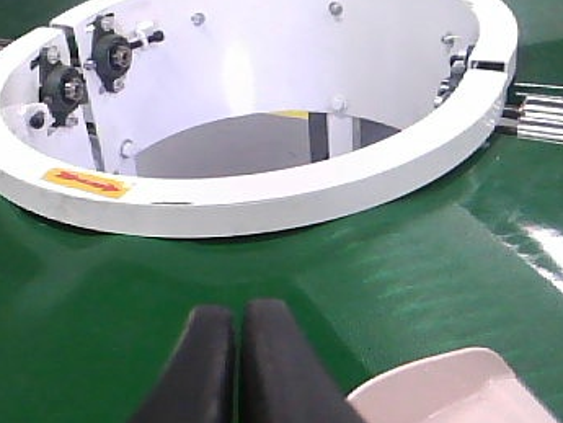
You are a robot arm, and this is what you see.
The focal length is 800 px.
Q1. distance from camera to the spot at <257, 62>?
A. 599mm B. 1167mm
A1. B

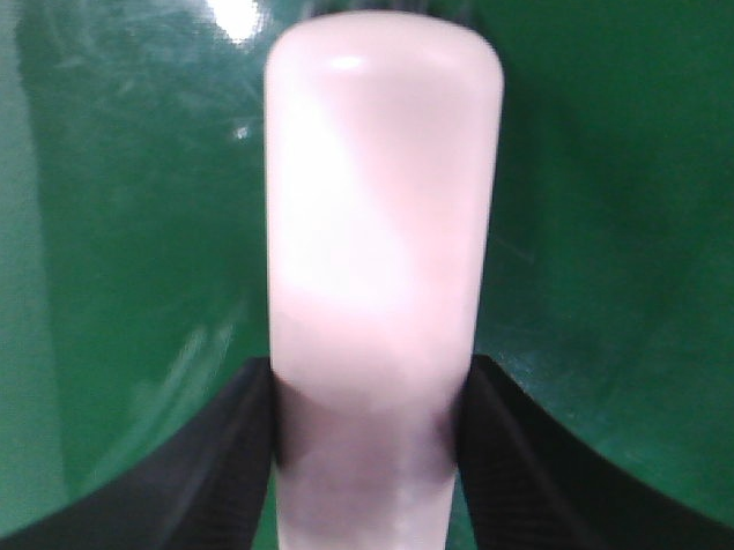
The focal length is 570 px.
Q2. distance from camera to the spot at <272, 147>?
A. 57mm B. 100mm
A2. B

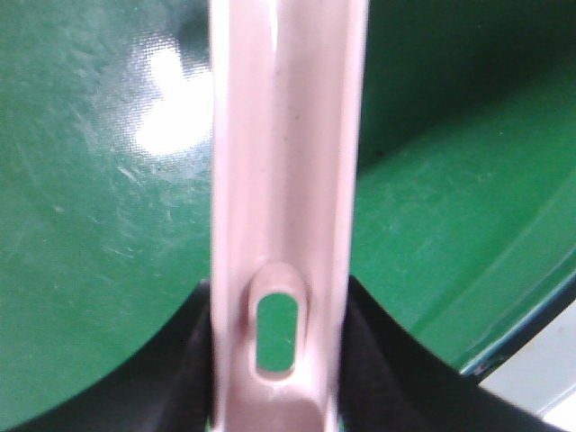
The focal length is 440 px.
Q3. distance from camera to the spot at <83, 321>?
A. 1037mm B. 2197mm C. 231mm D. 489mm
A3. C

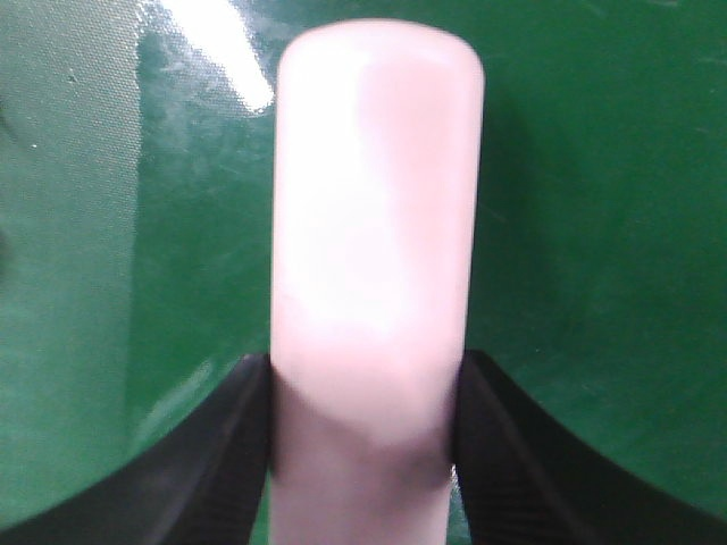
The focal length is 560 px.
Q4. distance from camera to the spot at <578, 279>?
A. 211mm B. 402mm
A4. A

